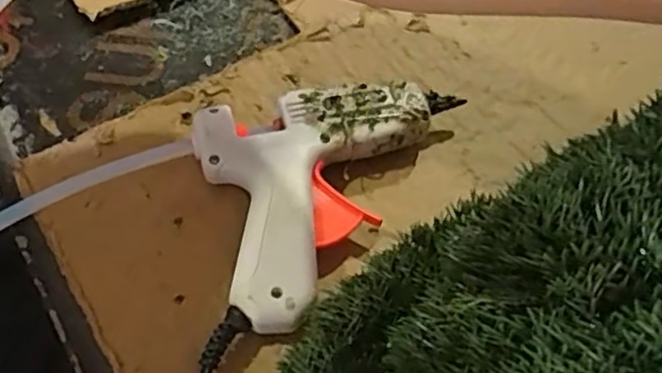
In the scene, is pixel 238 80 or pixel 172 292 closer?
pixel 172 292

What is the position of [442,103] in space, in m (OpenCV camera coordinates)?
(0.057, -0.042, 0.337)

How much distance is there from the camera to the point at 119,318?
10.97 inches

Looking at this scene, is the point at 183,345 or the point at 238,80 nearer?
the point at 183,345

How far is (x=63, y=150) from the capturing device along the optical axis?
32.3 cm

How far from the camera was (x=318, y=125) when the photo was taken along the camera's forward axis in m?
0.311

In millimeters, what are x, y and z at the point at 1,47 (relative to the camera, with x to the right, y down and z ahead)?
(-185, -78, 363)

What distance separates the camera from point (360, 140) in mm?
313

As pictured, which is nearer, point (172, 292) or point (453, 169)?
point (172, 292)

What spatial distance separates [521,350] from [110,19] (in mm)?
291

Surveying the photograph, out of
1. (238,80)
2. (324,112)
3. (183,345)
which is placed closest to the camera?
(183,345)

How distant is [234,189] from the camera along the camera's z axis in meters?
0.312

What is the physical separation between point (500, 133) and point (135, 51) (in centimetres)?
20.7

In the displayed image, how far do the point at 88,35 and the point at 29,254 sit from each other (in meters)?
0.141

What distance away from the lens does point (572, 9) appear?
0.619 feet

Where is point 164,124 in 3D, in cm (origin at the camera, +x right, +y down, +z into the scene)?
(-8.6, -3.2, 33.7)

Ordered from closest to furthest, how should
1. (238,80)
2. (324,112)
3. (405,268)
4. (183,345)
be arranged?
(405,268) < (183,345) < (324,112) < (238,80)

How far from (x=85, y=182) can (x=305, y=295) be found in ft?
0.409

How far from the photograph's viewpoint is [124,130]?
1.085ft

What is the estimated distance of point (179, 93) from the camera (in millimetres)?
343

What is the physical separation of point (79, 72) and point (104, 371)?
17.2 centimetres

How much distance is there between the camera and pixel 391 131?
1.037ft

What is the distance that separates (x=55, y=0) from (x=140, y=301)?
204mm
